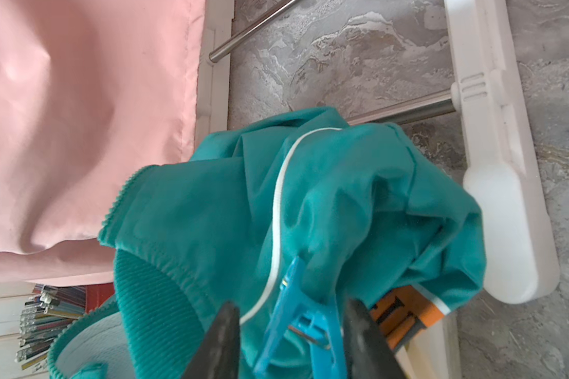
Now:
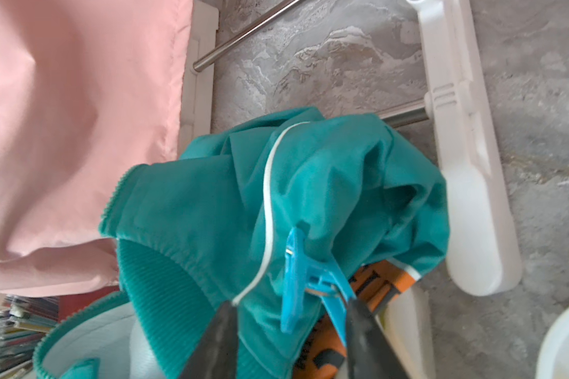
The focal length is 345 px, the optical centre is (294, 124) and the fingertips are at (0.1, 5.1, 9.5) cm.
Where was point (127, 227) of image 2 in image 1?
[126, 236]
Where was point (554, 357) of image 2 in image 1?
out of view
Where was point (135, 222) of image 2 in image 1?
[135, 231]
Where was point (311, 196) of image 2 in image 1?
[318, 220]
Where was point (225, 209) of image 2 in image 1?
[233, 219]
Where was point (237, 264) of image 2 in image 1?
[241, 283]
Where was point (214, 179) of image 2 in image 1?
[222, 184]
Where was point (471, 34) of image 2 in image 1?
[503, 18]
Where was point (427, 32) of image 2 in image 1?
[454, 17]
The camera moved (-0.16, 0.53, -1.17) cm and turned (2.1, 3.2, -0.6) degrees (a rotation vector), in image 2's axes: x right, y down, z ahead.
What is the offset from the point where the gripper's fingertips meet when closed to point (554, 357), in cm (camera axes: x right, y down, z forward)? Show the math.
Same point in image 1: out of view, so can't triangulate
Depth by eye ≈ 15.7 cm
Right of the camera ≈ 11.9 cm
Down from the camera ≈ 9.9 cm
From the fingertips = (right, down, depth) - fingertips = (11.9, 9.9, 15.7) - (0.1, 5.1, 9.5) = (11.8, 4.8, 6.2) cm
Between the fingers? no
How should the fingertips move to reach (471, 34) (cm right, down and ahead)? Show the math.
Same point in image 1: (503, 18)
Lens distortion: small
Without the rotation = (503, 18) rotated by (-2.1, -3.2, 0.6) degrees = (477, 37)
Parallax in x = 477 - 471 = 6 px, too small to triangulate
Depth by eye ≈ 25.9 cm
Right of the camera ≈ 13.3 cm
Down from the camera ≈ -6.3 cm
From the fingertips = (right, down, depth) - fingertips = (13.3, -6.3, 25.9) - (0.1, 5.1, 9.5) = (13.2, -11.4, 16.4) cm
Between the fingers? no
